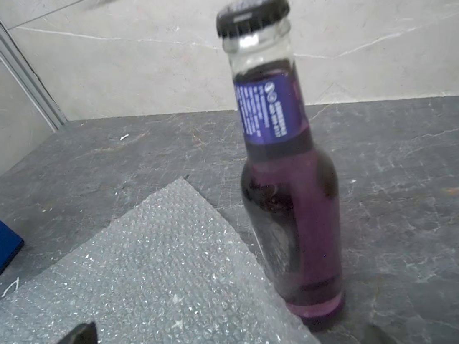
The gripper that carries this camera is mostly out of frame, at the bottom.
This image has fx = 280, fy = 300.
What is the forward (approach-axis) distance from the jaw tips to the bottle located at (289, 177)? 5.8 centimeters.
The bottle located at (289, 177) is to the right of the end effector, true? Yes.
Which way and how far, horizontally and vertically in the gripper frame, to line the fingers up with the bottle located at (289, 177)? Right 2.6 centimeters, then up 2.7 centimeters.
